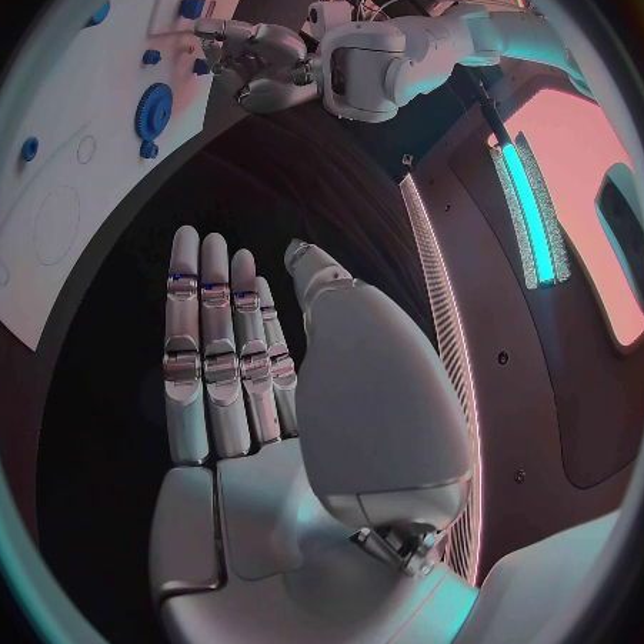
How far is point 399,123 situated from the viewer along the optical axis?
6.787 feet

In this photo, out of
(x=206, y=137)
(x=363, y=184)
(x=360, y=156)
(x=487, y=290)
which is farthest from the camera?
(x=360, y=156)

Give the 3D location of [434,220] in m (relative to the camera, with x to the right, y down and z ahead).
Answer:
(1.229, -0.879, 1.785)

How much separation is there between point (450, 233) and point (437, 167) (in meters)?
1.04

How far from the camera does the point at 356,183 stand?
1.37 meters

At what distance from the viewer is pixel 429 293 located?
5.172ft

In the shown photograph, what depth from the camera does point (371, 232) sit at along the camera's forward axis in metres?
1.18

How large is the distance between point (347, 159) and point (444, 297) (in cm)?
130.6

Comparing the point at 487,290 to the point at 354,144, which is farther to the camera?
the point at 354,144

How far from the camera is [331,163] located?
4.064ft

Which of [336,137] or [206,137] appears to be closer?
[206,137]

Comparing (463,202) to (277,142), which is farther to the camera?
(463,202)

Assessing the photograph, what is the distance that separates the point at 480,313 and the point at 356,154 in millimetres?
1748

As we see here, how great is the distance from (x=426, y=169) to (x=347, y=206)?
80.86 inches

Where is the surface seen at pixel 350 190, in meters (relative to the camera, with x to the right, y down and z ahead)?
(0.204, -0.737, 1.227)

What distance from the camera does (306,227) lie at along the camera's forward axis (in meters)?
0.75

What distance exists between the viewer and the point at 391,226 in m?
1.52

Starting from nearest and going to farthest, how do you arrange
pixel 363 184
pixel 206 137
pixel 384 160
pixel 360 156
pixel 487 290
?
pixel 206 137, pixel 487 290, pixel 363 184, pixel 360 156, pixel 384 160

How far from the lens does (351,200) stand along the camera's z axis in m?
1.17

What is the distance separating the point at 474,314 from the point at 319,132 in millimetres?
1763

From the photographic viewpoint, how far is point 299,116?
4.309 feet

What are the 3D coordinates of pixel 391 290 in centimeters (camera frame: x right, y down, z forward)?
(40.4, -14.5, 106.6)

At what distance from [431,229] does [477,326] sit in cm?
105.1
